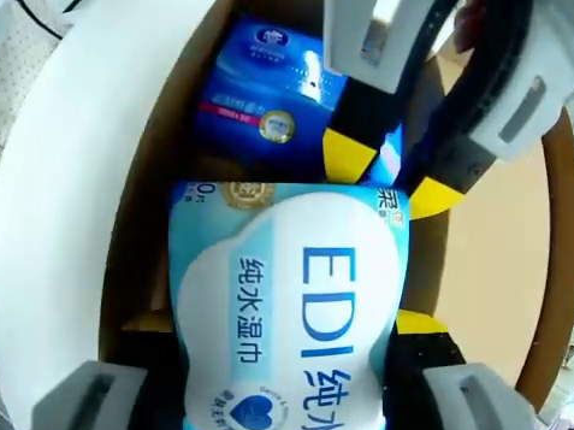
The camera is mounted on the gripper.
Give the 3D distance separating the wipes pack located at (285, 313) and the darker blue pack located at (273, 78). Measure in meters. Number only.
0.116
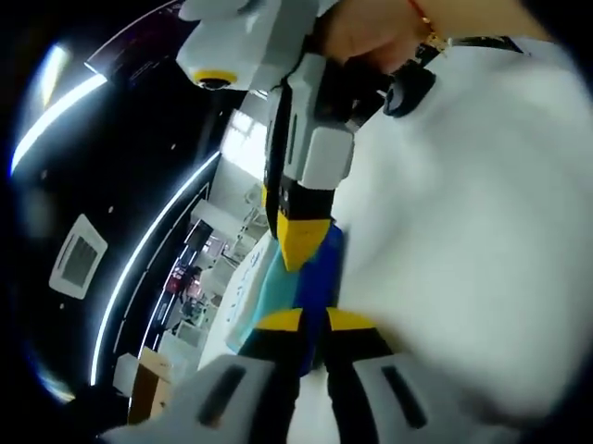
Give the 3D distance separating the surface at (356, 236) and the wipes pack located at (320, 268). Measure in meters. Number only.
0.043
